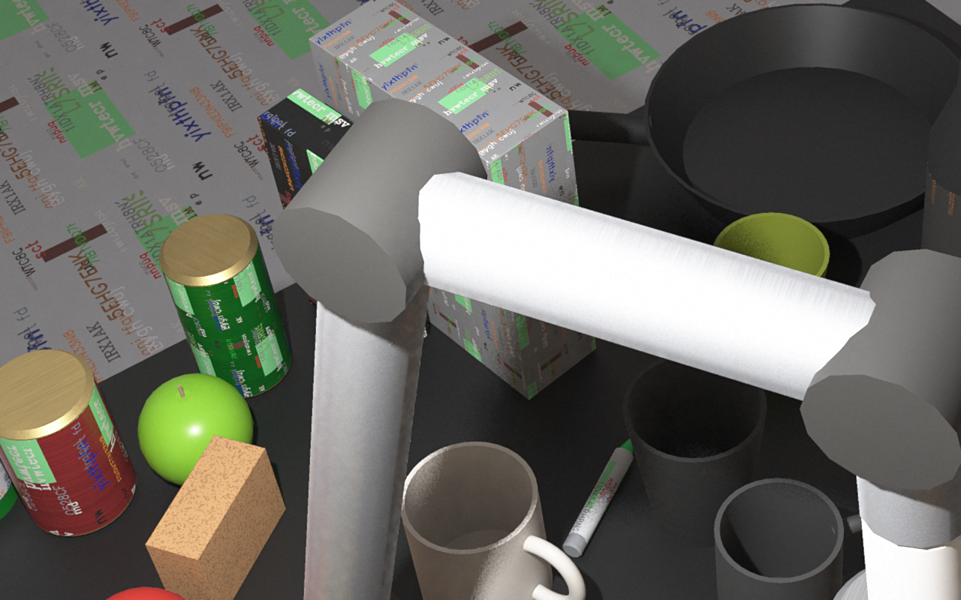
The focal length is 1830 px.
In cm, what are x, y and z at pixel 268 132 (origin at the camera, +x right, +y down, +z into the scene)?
(-13.8, -10.9, 119.1)

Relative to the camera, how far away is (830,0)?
9.201ft

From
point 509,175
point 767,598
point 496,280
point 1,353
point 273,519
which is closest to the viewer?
point 496,280

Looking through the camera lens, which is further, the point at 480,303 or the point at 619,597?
the point at 480,303

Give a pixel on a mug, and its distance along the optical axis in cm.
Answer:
(781,543), 108.2 cm

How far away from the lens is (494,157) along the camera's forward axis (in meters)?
1.08

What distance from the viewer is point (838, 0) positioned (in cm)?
280.2

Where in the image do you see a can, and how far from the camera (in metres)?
[62,443], 1.134 metres

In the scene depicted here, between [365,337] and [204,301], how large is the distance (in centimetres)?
48.2

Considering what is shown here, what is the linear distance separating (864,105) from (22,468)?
2.211ft

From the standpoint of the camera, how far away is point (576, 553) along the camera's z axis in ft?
3.72

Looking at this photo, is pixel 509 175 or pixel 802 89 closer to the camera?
pixel 509 175

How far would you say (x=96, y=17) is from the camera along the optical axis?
9.876 feet

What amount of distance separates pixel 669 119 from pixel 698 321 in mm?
741

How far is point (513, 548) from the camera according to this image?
1.05 metres

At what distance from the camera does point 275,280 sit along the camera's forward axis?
254.2cm

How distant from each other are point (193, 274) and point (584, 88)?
63.85 inches

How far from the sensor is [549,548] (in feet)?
3.45

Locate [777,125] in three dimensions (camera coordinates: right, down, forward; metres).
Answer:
(0.224, -0.132, 1.381)
